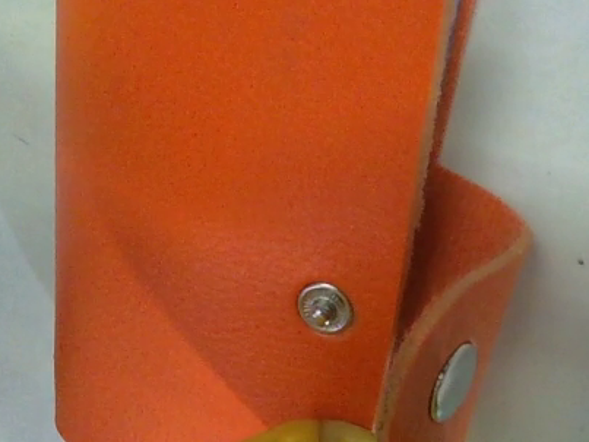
Operator: Distance, the surface at column 370, row 231 to the surface at column 256, row 12? [cm] Roughly is fine. Tell me briefly.
Robot: Close to 3 cm.
Operator: Depth-wise, how much farther is the surface at column 151, row 416 than the surface at column 256, row 12? [cm] Roughly is fine. Tell me briefly.
Robot: 3 cm, approximately.
Operator: Any idea how far the surface at column 393, row 431 is from the surface at column 443, row 196? [cm] Roughly is fine. Tell me briefly.
Robot: The distance is about 3 cm.
Operator: I need to know: is the surface at column 57, row 365 over 4.8 cm from the camera? True or false?
Robot: true
Operator: Checking: how far is the surface at column 395, row 13 from the surface at column 57, row 365? [cm] Roughly is fine. Tell me briefly.
Robot: 10 cm
Operator: If I'm looking through this camera, how far away is the surface at column 443, row 196? [cm] Roughly is fine. Tell me briefly.
Robot: It's 8 cm away.
Operator: how far away is the surface at column 395, row 13 from the camera in this shot
[cm] Roughly is fine. Tell me briefly.
Robot: Roughly 7 cm from the viewpoint.
